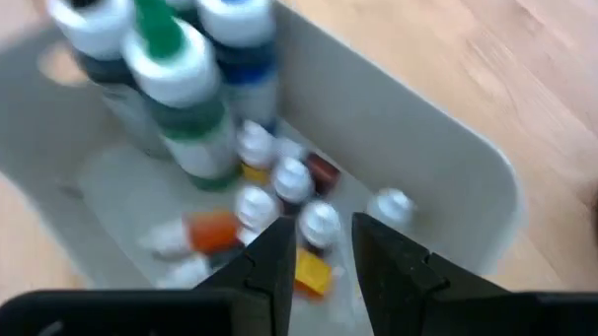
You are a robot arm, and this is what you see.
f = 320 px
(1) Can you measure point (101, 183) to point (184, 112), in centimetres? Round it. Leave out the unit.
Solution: 10
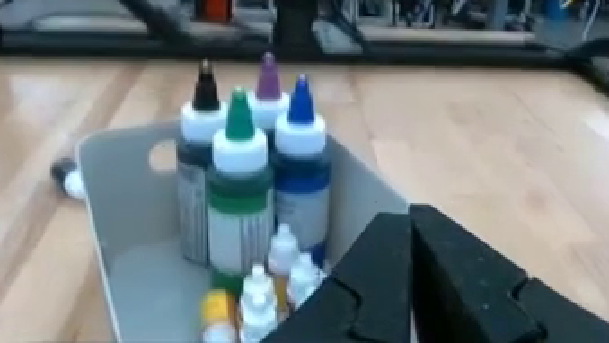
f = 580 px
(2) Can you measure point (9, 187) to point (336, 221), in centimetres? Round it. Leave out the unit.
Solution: 25
